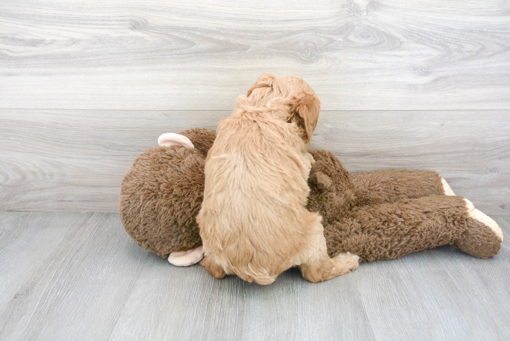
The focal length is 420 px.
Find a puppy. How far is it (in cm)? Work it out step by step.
Pixel: (265, 188)
Edge pixels: (265, 74), (265, 283)
Size in the image = 283 − 74 = 209 px
Real size ≈ 27.5 cm
Depth = focal length × real size ÷ size in the image = 420 × 27.5 ÷ 209 = 55.3 cm
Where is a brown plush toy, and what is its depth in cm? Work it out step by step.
Pixel: (332, 194)
Edge pixels: (122, 189), (499, 228)
Size in the image = √((499 − 122)² + (228 − 189)²) = 379 px
Real size ≈ 57.7 cm
Depth = focal length × real size ÷ size in the image = 420 × 57.7 ÷ 379 = 63.9 cm
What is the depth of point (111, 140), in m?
0.743
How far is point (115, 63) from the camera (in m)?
0.697
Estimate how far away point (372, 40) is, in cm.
67.2
